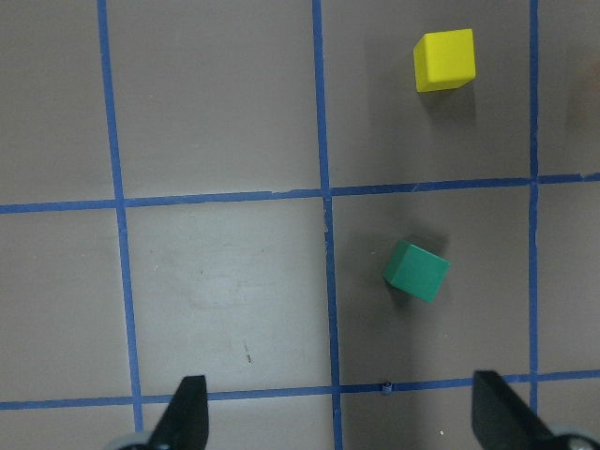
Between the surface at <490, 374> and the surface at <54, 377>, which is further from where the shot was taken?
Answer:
the surface at <54, 377>
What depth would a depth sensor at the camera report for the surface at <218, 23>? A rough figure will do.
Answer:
19 inches
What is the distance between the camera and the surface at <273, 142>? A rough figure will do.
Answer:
19 inches
